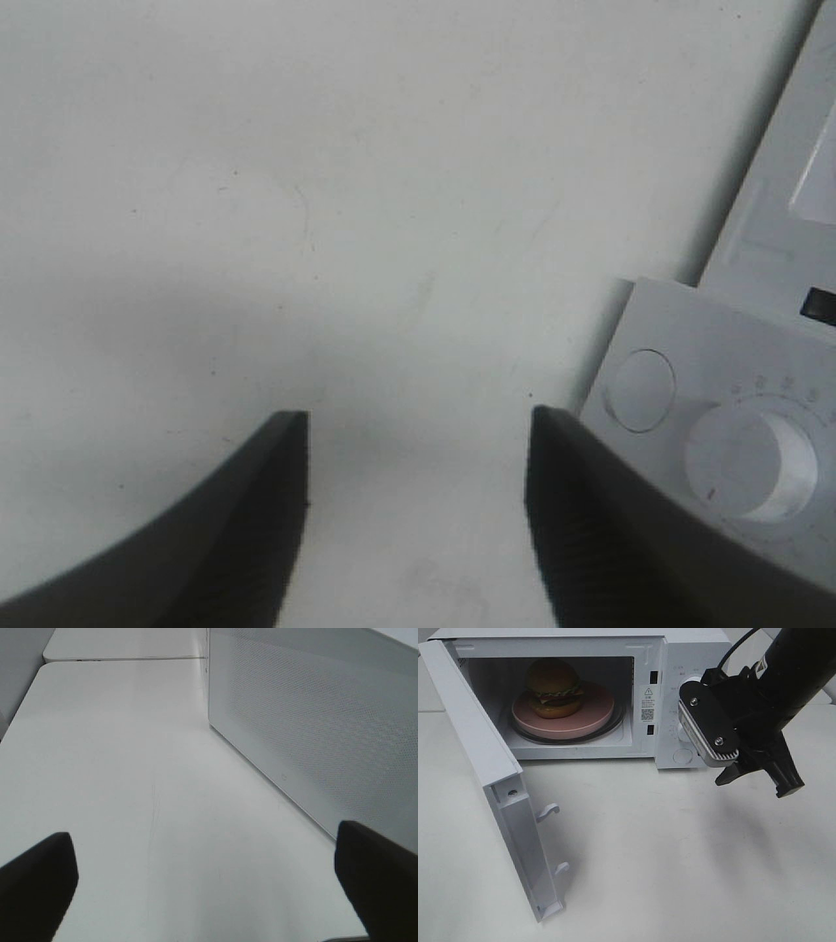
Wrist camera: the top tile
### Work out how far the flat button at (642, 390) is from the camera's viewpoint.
285 millimetres

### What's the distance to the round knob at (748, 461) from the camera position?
214 millimetres

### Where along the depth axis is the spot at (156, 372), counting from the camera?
255 millimetres

